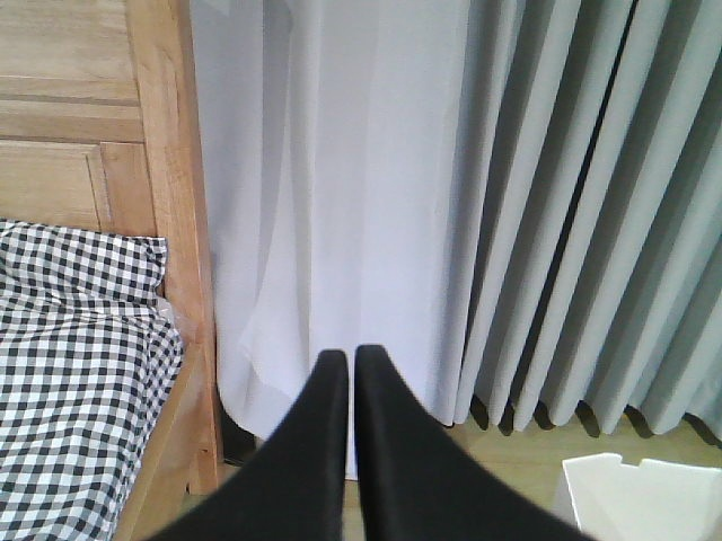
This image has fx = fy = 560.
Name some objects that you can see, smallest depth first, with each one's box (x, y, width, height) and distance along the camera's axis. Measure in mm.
black white checkered bedding: [0, 219, 182, 321]; 683 mm
white plastic bin: [553, 453, 169, 88]; 726 mm
wooden bed frame: [0, 0, 221, 540]; 777 mm
white sheer curtain: [192, 0, 530, 437]; 1040 mm

